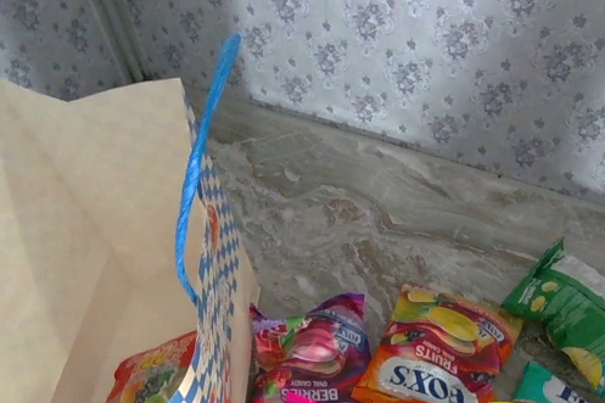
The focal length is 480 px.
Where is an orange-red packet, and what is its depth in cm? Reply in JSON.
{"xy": [152, 375], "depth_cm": 39.5}
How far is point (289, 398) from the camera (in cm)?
42.1
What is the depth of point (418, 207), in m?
0.614
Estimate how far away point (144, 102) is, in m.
0.344
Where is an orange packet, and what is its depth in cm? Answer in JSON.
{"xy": [438, 363], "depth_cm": 44.6}
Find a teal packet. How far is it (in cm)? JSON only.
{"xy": [565, 401], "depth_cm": 42.3}
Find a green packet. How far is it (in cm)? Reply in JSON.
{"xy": [583, 317], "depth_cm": 45.5}
